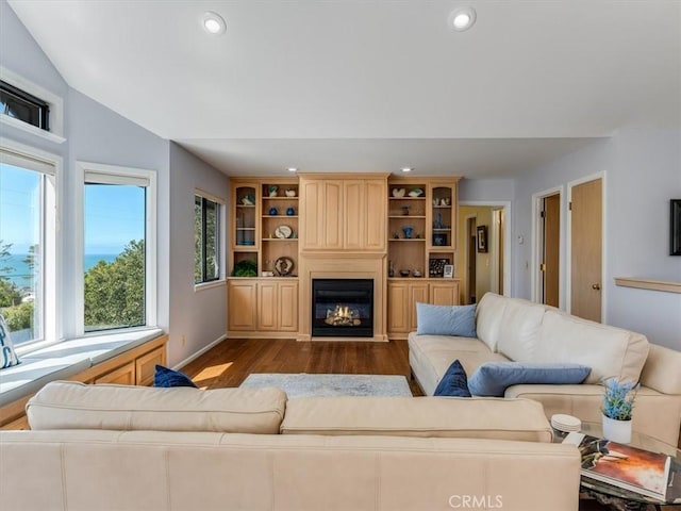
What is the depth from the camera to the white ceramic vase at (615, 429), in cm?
134.8
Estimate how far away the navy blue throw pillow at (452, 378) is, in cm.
139.4
